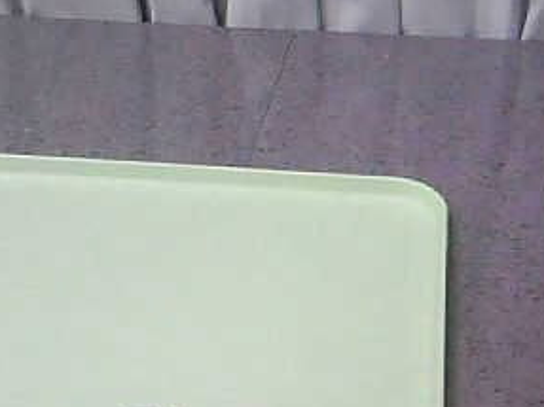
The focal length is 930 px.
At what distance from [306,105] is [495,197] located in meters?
0.17

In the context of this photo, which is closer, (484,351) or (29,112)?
(484,351)

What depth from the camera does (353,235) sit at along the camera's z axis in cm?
53.4

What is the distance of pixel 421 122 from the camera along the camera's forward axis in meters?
0.66

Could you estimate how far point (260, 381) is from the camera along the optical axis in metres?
0.44

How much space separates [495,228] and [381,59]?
247 millimetres

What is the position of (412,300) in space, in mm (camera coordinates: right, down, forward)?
(73, 51, 482)

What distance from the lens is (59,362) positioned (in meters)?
0.45

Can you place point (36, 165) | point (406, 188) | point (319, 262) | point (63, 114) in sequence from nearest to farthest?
point (319, 262), point (406, 188), point (36, 165), point (63, 114)

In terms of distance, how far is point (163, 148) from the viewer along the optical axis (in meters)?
0.64

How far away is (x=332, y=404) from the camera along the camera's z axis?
1.387 feet

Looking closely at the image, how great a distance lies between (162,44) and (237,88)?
0.10 metres

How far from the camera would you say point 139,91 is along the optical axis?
27.88 inches

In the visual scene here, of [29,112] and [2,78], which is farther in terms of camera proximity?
[2,78]

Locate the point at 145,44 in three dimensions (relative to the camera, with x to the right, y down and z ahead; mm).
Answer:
(-102, -130, 783)

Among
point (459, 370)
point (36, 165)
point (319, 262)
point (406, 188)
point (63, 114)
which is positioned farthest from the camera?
point (63, 114)

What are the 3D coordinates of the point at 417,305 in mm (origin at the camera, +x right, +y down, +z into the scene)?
(75, 53, 478)

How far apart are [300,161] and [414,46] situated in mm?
208

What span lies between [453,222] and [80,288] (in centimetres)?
21.4

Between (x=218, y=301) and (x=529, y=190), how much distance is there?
217mm

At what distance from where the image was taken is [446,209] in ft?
1.76

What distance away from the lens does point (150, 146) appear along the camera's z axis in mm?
638

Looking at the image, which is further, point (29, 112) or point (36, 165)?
point (29, 112)
